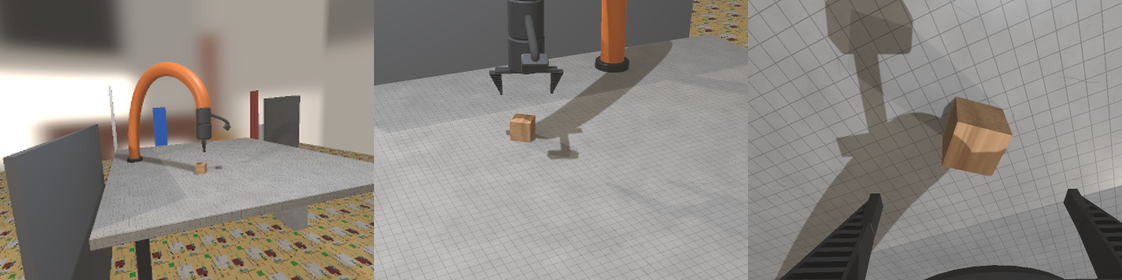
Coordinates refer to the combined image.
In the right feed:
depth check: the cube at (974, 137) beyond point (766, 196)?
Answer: no
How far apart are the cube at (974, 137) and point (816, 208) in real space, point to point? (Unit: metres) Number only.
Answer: 0.209
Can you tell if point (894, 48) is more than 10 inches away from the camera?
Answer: no
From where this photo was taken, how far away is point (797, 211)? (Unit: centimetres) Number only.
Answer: 28.6
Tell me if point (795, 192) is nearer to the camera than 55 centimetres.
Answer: yes
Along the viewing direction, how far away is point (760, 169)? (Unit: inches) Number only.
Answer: 9.9
